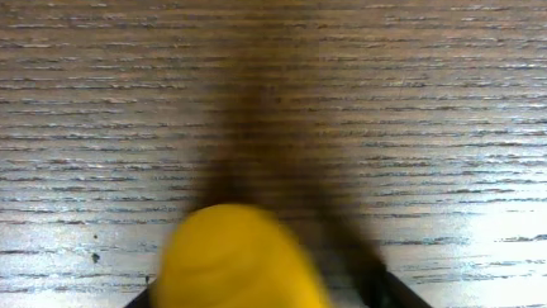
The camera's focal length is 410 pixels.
distance from camera to pixel (500, 70) - 7.4 cm
depth at pixel (122, 6) - 7.1 cm
distance between pixel (203, 80) and pixel (253, 62) - 1.0 cm
viewer distance to pixel (502, 23) - 7.1 cm
viewer distance to pixel (203, 80) - 7.6 cm
pixel (253, 62) camera distance - 7.5 cm
camera depth of pixel (219, 90) - 7.7 cm
pixel (343, 72) distance to camera - 7.5 cm
